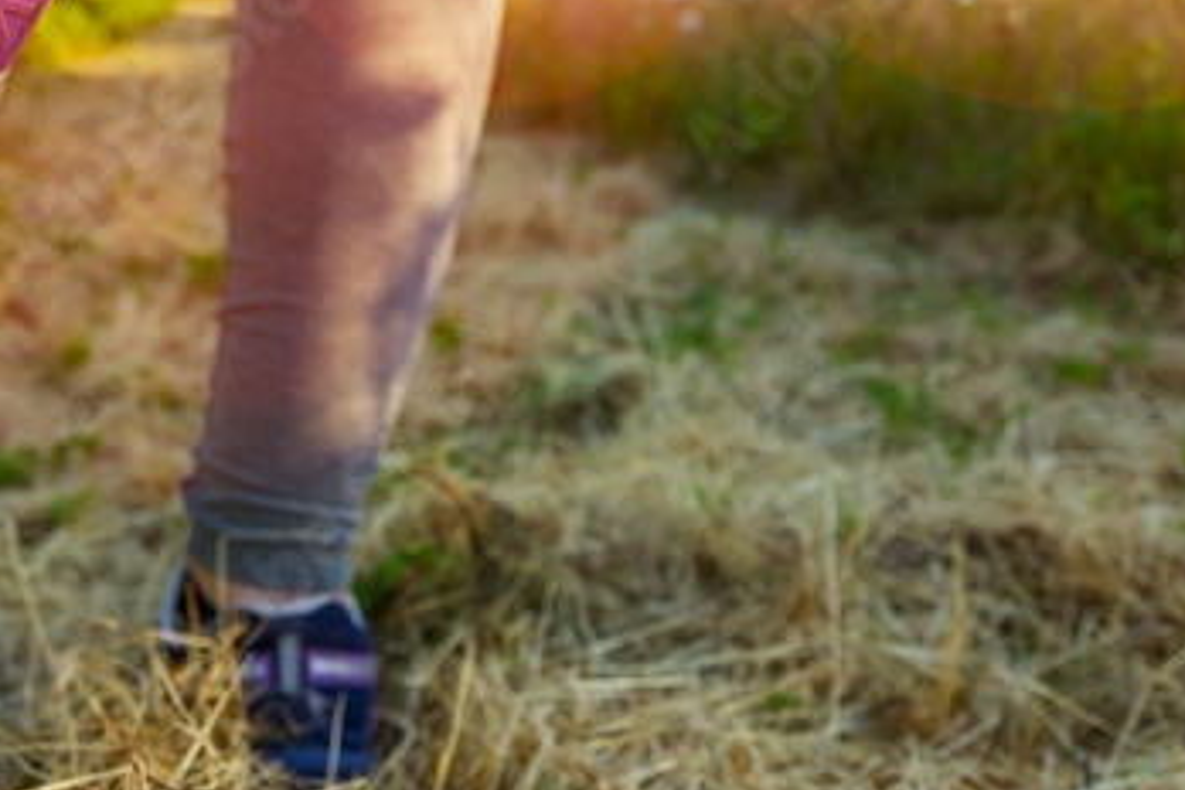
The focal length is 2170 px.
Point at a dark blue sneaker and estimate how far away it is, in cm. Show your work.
Pixel: (287, 679)
Endpoints: (171, 580), (369, 747)
Apparent size = √((369 - 171)² + (747 - 580)²) = 259 px
Real size ≈ 9.0 cm
Distance = focal length · real size / apparent size = 2170 · 9.0 / 259 = 75.4 cm
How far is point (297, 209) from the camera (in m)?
0.747
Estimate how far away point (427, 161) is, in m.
0.751
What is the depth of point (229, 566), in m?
0.766
